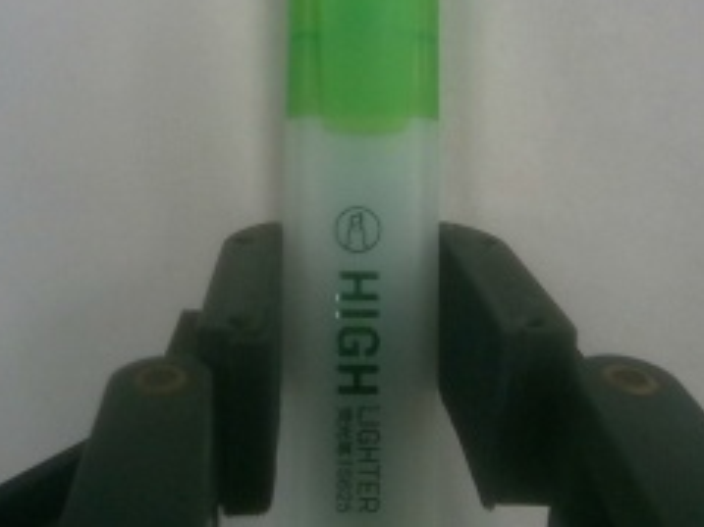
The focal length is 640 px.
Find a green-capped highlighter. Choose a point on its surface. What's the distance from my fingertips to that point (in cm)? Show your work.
Where the fingertips would meet: pixel (353, 269), depth ~ 11.2 cm
Green-capped highlighter: pixel (357, 493), depth ~ 8.3 cm
Forward = object depth - fingertip depth = 8.3 - 11.2 = -2.9 cm
Right of the fingertips ~ -0.2 cm
Down from the fingertips ~ 2.7 cm
Total distance = sqrt(forward**2 + right**2 + down**2) = sqrt((-2.9)**2 + (-0.2)**2 + 2.7**2) = 4.0 cm
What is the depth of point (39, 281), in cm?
12.2
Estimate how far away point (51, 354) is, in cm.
12.2
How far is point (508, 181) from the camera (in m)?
0.122
